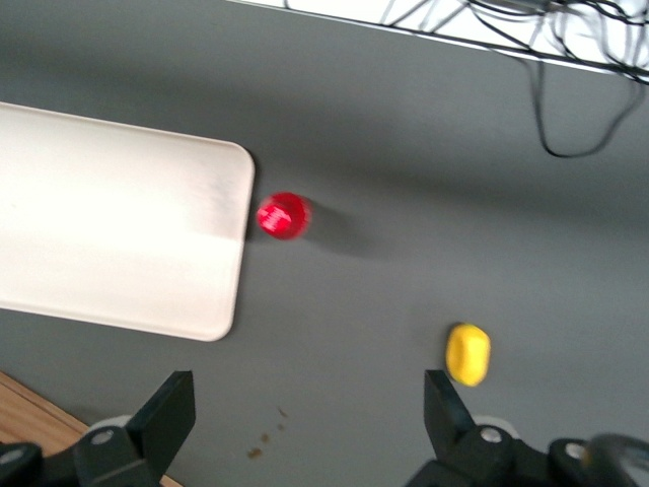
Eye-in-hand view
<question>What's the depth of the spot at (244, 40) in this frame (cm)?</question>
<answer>50.2 centimetres</answer>
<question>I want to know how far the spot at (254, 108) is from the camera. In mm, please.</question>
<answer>511 millimetres</answer>
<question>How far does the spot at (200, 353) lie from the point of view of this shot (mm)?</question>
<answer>543 millimetres</answer>
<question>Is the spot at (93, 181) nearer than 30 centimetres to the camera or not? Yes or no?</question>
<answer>no</answer>
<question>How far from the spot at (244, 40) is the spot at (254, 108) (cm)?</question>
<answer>8.7 centimetres</answer>
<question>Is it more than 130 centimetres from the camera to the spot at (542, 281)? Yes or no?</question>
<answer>no</answer>
